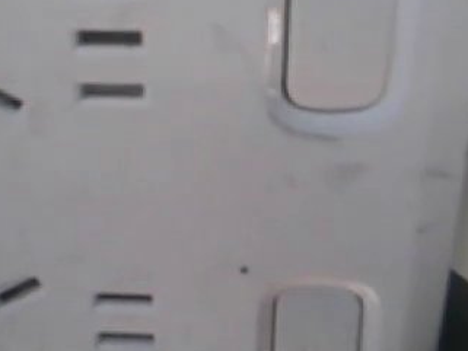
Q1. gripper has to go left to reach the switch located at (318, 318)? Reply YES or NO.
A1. NO

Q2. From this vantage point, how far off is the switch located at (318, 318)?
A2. 8.3 centimeters

